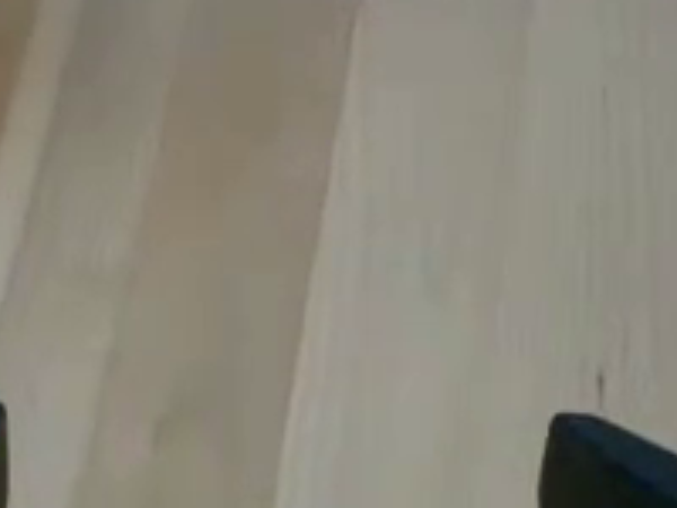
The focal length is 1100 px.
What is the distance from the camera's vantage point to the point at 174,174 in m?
0.300

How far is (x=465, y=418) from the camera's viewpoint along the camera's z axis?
0.276 m

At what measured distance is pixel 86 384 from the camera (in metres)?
0.279

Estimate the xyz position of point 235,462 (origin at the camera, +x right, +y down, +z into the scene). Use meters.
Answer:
(-0.026, 0.052, 0.272)

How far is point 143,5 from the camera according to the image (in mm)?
319

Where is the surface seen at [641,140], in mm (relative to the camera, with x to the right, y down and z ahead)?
(78, -30, 303)

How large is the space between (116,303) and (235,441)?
0.049 metres

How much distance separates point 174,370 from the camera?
28.0cm

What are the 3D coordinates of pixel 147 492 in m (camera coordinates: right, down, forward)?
(-0.048, 0.060, 0.269)

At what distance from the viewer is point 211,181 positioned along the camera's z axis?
299 millimetres

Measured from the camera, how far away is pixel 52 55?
31.4cm

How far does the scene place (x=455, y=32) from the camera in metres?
0.315

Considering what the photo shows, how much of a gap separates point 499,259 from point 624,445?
0.193 metres

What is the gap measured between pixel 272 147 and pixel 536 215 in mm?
72

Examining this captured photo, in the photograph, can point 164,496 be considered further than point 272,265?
No

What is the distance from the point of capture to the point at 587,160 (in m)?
0.301

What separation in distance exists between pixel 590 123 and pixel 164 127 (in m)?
0.115

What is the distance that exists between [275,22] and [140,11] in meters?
0.040

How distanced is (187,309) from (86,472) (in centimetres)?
4.9
